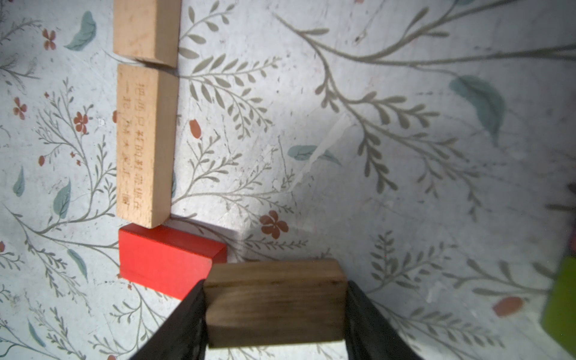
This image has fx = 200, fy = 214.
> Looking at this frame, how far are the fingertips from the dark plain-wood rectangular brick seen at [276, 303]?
1.8cm away.
